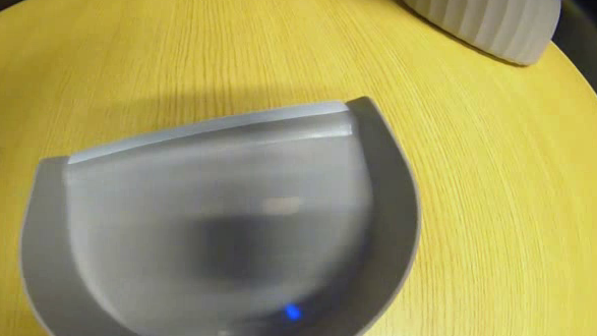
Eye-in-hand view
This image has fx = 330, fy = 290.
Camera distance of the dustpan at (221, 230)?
161 mm
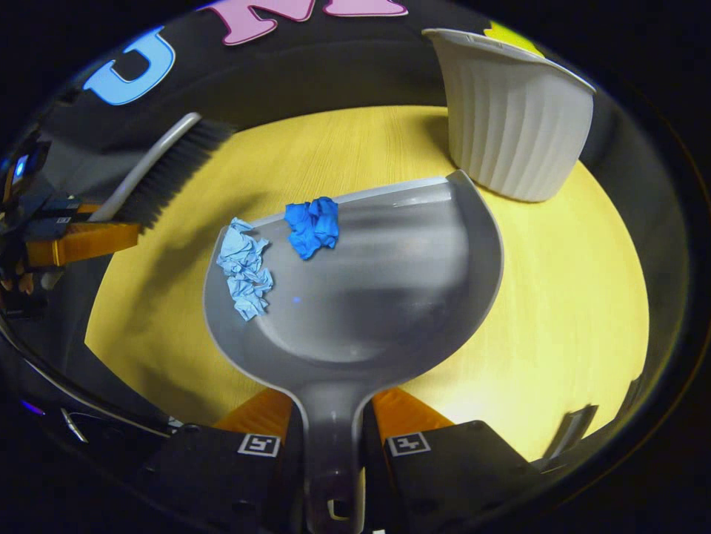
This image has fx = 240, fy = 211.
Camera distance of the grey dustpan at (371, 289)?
170 mm
